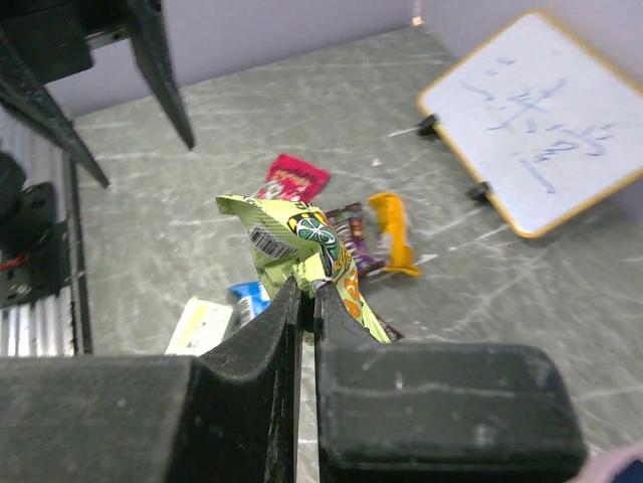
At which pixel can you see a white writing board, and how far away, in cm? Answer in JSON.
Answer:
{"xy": [538, 121], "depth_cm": 52.8}

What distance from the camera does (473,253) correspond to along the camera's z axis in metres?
0.51

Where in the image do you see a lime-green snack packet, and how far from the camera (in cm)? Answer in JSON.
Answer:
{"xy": [301, 242], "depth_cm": 14.5}

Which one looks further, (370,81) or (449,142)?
(370,81)

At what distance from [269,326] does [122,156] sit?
25.31 inches

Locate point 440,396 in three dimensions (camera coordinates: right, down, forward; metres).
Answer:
(0.009, 0.013, 0.032)

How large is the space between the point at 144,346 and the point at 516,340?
1.409 feet

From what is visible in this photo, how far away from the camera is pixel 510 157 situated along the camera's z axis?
534 millimetres

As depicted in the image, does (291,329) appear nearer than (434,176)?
Yes

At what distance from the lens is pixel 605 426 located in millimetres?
397

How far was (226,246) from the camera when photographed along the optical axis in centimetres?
53.0

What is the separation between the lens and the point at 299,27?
767 millimetres

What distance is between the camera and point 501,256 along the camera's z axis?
20.09 inches

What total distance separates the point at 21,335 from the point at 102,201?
20.8 centimetres

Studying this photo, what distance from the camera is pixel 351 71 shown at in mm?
739

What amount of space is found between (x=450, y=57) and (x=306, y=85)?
28.5cm

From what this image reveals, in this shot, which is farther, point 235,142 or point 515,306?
point 235,142

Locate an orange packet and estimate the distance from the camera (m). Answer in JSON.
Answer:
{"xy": [394, 231], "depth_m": 0.490}

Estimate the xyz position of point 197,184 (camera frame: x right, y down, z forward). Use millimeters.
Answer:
(-198, -81, 594)

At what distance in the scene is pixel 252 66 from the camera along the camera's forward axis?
78.7 centimetres
